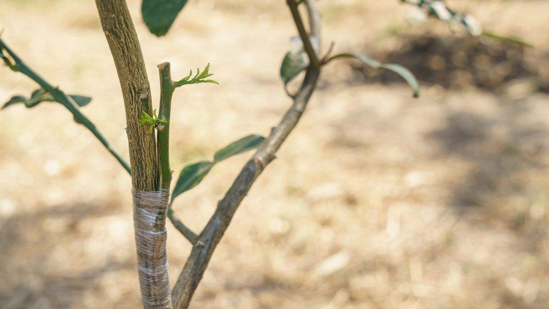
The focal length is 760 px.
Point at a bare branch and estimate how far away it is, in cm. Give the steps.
Position in the image: (182, 227)
Endpoints: (168, 209), (196, 242)
Size in pixels = sqrt((196 - 168)^2 + (242 - 209)^2) = 43 px
Actual size ≈ 2.8 cm
Distance from the camera = focal length * actual size / size in pixels = 760 * 2.8 / 43 = 49.5 cm
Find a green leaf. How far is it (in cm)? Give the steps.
Position in the image: (386, 66)
Endpoints: (334, 55), (419, 83)
Size in pixels = sqrt((419 - 334)^2 + (83 - 55)^2) = 89 px
Actual size ≈ 6.5 cm
Distance from the camera = focal length * actual size / size in pixels = 760 * 6.5 / 89 = 55.5 cm
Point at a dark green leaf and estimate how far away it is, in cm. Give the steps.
Position in the image: (205, 166)
Endpoints: (171, 197), (259, 136)
Size in pixels = sqrt((259 - 171)^2 + (197 - 136)^2) = 107 px
Actual size ≈ 7.4 cm
Distance from the camera = focal length * actual size / size in pixels = 760 * 7.4 / 107 = 52.6 cm
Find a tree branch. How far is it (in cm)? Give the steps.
Position in the image: (165, 126)
Endpoints: (164, 187), (165, 62)
Size in pixels = sqrt((165 - 164)^2 + (187 - 62)^2) = 125 px
Actual size ≈ 6.4 cm
Distance from the camera = focal length * actual size / size in pixels = 760 * 6.4 / 125 = 38.9 cm
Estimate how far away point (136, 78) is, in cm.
38.1
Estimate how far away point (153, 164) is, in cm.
39.9
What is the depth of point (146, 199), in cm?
40.7
